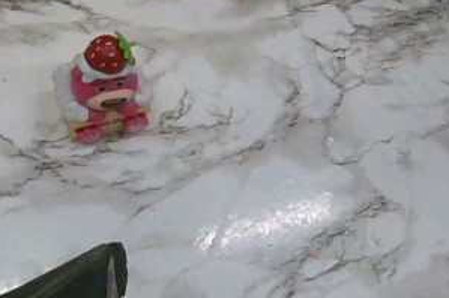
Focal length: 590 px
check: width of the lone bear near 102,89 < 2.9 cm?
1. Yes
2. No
2
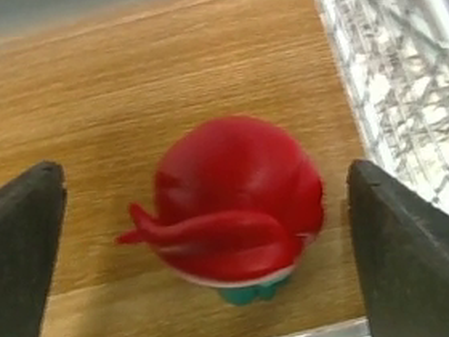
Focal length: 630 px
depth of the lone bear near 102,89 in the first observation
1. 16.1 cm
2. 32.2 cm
2
